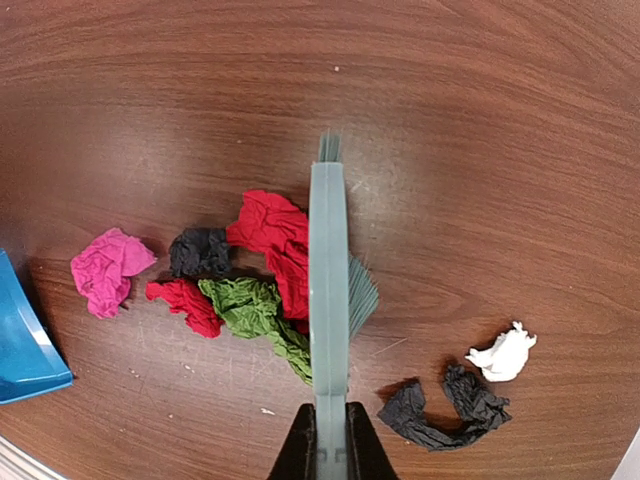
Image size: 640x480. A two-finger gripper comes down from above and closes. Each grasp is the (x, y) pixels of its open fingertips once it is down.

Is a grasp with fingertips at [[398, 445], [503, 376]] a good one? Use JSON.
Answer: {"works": true}

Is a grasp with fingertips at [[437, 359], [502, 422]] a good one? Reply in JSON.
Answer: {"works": true}

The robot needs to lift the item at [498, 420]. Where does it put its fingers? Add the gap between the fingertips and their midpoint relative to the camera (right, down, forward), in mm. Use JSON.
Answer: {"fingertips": [[387, 438], [504, 375]], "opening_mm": 90, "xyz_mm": [82, 114, 197]}

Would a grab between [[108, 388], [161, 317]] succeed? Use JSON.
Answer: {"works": false, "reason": "misses"}

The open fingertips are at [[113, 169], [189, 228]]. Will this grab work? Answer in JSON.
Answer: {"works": false, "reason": "misses"}

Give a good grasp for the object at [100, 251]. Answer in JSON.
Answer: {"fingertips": [[69, 232], [143, 327]]}

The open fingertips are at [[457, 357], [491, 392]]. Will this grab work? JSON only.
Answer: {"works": false, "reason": "slips"}

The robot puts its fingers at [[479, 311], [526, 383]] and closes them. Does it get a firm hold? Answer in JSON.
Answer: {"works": true}

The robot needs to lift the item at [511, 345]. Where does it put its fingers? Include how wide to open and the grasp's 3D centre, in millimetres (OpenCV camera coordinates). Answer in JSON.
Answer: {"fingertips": [[485, 327], [521, 371]], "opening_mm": 50, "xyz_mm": [118, 74, 193]}

